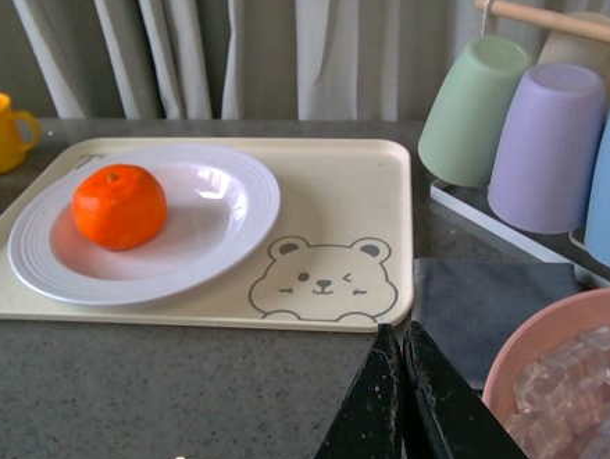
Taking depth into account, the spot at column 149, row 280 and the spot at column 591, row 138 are 32 cm apart.
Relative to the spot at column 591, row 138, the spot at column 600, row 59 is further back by 7 cm.
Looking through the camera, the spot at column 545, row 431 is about 26 cm away.
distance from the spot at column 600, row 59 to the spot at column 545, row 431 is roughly 30 cm
